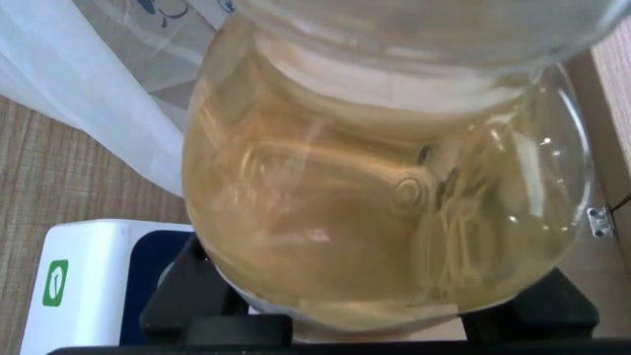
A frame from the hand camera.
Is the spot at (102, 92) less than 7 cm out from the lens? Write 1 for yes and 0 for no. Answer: 0
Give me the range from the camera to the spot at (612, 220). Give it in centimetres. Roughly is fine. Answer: about 31 cm
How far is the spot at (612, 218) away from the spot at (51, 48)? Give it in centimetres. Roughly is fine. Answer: about 45 cm
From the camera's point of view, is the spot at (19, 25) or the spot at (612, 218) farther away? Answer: the spot at (612, 218)
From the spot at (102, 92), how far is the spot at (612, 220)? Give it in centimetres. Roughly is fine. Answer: about 43 cm
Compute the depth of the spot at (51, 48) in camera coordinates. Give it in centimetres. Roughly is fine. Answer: about 13 cm
